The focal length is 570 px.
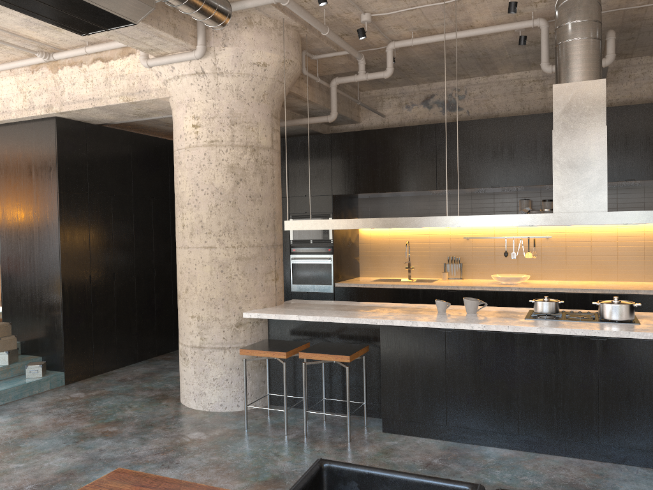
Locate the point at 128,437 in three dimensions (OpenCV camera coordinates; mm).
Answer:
(-1654, 1607, 4725)

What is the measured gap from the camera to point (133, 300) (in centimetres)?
737

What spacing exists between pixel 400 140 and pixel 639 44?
298 cm

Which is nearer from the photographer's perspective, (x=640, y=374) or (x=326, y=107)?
(x=640, y=374)

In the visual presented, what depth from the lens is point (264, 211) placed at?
5.47 metres

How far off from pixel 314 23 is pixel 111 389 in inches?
171

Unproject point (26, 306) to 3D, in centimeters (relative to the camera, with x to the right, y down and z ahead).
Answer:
(-349, 72, 658)

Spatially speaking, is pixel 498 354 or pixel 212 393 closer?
pixel 498 354

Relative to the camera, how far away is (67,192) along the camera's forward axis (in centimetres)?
643

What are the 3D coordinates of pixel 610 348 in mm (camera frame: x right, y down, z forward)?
(2004, 726, 3989)

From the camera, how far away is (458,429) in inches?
176

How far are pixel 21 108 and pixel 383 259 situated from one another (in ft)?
16.9

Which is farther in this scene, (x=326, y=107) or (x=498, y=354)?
(x=326, y=107)

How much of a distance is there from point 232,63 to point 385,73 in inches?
71.7

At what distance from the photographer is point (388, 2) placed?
207 inches

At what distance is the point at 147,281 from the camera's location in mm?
7610

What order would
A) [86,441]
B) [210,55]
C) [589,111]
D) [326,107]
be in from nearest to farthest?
[589,111], [86,441], [210,55], [326,107]

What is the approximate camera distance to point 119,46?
18.3 ft

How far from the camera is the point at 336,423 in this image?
4.97m

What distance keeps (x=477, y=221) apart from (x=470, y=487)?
275cm

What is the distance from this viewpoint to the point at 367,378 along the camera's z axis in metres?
5.10

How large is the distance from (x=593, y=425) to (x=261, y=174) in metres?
3.50

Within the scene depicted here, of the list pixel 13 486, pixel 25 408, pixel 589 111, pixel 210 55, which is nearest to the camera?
pixel 13 486
